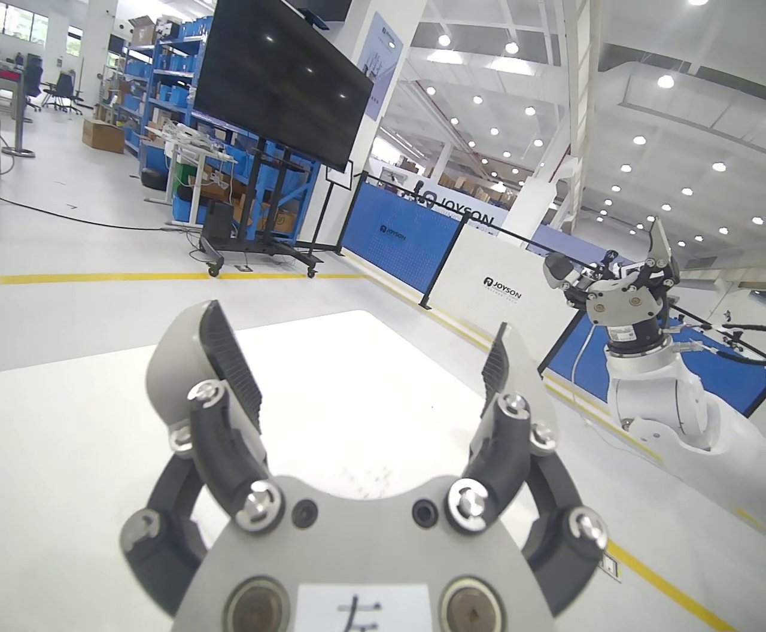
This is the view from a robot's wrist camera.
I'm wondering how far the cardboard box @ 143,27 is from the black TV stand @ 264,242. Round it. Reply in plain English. It comes to 460 cm.
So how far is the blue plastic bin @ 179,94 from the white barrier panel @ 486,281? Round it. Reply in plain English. 415 cm
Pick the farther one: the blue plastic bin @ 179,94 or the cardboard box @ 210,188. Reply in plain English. The blue plastic bin sits farther back.
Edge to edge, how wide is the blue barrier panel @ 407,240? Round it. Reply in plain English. About 86 cm across.
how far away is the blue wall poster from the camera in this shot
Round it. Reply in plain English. The depth is 279 cm.
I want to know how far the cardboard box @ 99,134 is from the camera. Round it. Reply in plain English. 374 cm, roughly.
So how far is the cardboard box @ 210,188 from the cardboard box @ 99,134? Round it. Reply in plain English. Around 294 cm, point to point.
